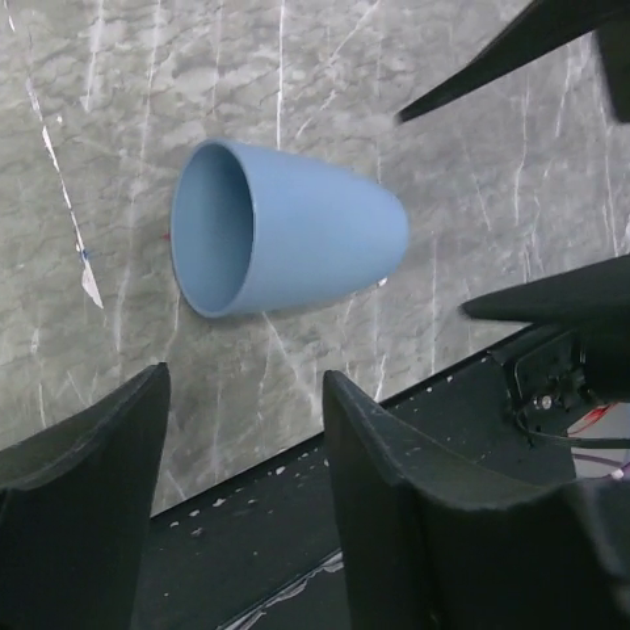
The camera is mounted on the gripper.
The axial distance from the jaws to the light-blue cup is 0.075 m.
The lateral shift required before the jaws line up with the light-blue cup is 0.009 m right.
